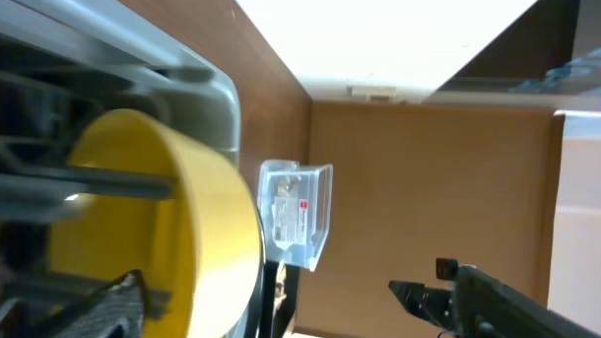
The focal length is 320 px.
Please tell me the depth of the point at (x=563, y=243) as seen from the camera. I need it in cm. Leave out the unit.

175.8

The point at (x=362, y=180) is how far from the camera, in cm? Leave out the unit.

109.7

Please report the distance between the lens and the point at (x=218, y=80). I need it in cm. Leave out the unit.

16.4

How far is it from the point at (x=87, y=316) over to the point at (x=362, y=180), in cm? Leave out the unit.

106.0

